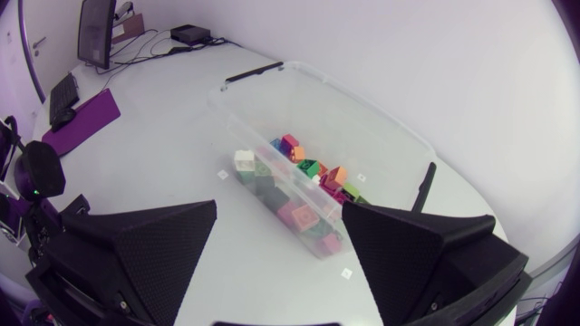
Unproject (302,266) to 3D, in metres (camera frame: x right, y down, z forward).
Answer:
(0.032, 0.176, 0.283)

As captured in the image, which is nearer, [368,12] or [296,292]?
[296,292]

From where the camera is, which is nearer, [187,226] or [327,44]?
[187,226]

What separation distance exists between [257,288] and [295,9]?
74.5cm

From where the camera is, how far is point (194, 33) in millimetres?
770

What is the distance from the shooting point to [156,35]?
930 mm

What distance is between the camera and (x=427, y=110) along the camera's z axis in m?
0.475

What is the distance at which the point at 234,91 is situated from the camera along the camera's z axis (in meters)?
0.279

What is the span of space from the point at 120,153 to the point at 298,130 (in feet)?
1.336

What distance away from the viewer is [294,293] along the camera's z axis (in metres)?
0.252

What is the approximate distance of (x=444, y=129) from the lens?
1.504 feet

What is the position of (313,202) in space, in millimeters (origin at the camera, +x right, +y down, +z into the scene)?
(27, 44, 176)

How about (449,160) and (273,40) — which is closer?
(449,160)

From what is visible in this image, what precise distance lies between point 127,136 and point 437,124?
83.6 centimetres

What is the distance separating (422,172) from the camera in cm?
21.9

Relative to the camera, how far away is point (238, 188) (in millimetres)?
362

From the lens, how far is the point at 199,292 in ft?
0.766

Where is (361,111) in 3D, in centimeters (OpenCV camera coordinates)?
(12.1, -6.3, 29.5)

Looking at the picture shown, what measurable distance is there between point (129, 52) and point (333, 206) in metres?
1.169

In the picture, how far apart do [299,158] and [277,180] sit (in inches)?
5.80

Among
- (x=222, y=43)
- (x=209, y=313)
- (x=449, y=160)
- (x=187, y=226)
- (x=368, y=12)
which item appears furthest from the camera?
(x=222, y=43)

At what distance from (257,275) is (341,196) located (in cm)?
19.3

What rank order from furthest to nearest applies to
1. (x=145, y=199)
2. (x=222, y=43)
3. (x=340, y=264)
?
(x=222, y=43) → (x=145, y=199) → (x=340, y=264)
